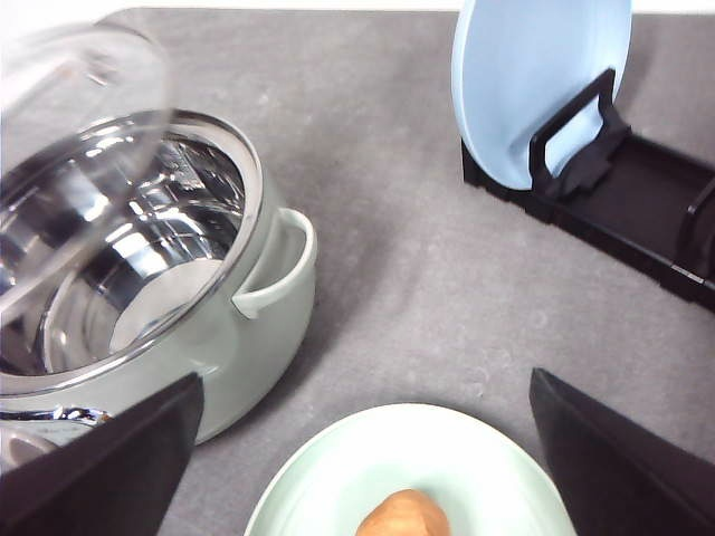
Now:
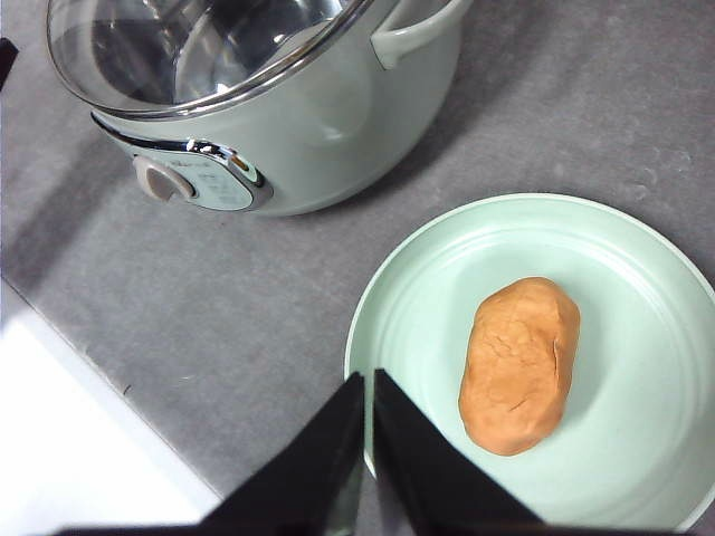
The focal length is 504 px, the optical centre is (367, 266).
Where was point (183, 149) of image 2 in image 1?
[51, 417]
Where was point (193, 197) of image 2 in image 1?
hidden
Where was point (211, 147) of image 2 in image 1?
[80, 412]
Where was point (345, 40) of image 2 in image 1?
[209, 306]
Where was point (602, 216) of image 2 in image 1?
[451, 418]
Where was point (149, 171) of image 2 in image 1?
[11, 441]
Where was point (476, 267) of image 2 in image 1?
[354, 482]
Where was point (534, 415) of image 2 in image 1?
out of view
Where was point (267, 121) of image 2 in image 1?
[137, 381]
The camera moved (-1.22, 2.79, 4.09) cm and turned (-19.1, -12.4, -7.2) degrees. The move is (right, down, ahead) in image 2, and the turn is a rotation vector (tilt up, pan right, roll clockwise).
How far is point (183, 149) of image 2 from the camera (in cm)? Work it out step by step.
Same point in image 1: (51, 417)
Lens distortion: small
With the camera's turn undone = (51, 417) rotated by (19.1, 12.4, 7.2) degrees = (189, 209)
Disparity in y = 209 - 149 = 60 px
Pixels from centre = 209 - 266 = -57 px
Depth = (focal length · move down - pixels from centre · move ahead) / disparity = (504 · 2.79 - (-57) · 4.09) / 60 = (1406.16 - (-233.13)) / 60 = 1639.29 / 60 = 27.3 cm
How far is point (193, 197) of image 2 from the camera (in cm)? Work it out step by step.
Same point in image 1: hidden, so can't triangulate
Estimated depth ≈ 32.2 cm
